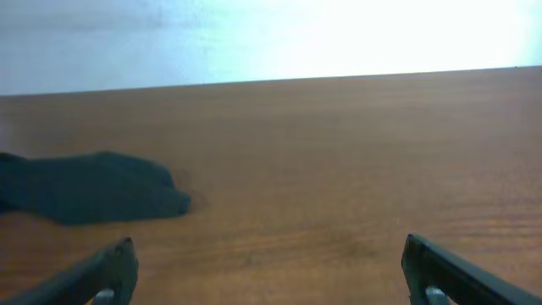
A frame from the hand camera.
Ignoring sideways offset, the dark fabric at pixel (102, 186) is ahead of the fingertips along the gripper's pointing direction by 177 mm.
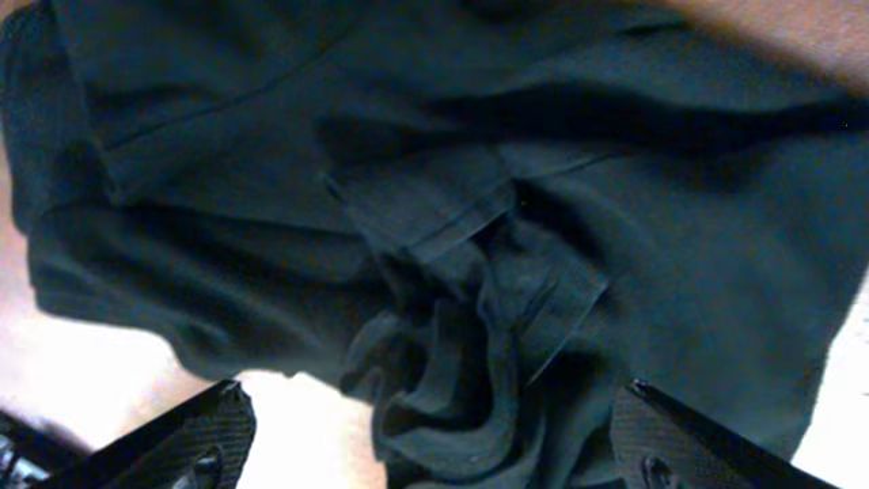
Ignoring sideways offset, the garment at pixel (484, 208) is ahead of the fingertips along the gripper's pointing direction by 79 mm.
